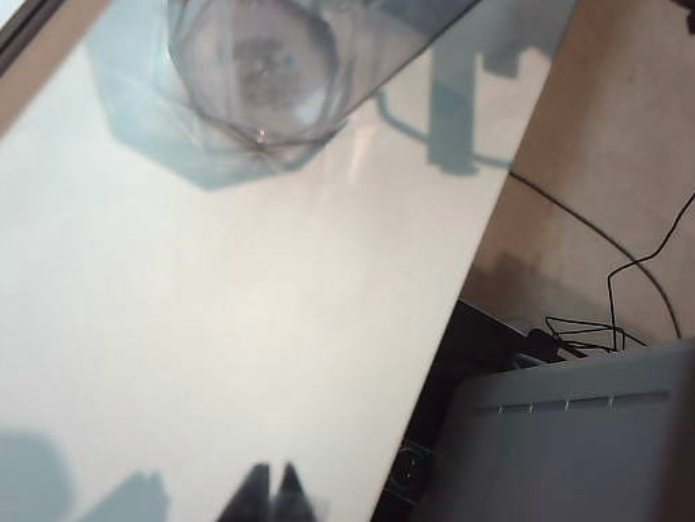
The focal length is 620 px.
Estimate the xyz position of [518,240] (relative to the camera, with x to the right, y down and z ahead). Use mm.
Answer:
(295, -36, 1074)

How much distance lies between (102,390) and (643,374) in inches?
18.97

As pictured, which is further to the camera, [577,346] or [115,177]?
[577,346]

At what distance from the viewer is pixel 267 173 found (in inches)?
8.33

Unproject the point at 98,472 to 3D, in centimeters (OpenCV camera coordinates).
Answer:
(-7.1, 6.1, 17.9)

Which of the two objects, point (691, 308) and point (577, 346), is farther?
point (691, 308)

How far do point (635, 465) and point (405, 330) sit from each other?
1.209 feet

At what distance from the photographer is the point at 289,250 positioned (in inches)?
8.25

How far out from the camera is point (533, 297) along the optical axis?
41.92 inches

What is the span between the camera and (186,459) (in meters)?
0.188

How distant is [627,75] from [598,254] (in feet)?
1.230

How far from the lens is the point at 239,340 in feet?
0.652

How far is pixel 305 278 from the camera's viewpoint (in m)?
0.210

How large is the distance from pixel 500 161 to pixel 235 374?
0.131 meters

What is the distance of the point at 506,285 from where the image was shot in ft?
3.446

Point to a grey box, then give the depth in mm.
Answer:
(596, 470), 533 mm

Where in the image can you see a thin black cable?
(652,254)

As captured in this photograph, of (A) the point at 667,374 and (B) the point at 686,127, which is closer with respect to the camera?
(A) the point at 667,374

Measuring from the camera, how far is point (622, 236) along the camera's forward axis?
1151mm
